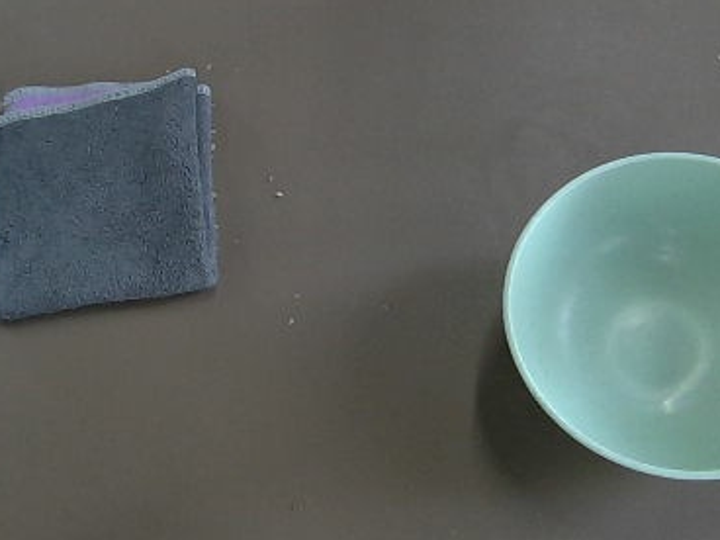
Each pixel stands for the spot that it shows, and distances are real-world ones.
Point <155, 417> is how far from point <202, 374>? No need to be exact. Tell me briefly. Close to 3 centimetres.
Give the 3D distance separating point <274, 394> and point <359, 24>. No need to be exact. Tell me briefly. 21 centimetres
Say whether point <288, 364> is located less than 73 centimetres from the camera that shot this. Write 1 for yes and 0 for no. 1
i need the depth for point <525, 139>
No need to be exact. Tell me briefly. Close to 46 centimetres.
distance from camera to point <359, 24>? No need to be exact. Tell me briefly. The depth is 49 centimetres.
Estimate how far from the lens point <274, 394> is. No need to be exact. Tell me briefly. I'd say 43 centimetres.
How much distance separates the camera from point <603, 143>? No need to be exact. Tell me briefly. Maybe 45 centimetres.
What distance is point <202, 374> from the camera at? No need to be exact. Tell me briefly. Estimated at 44 centimetres.
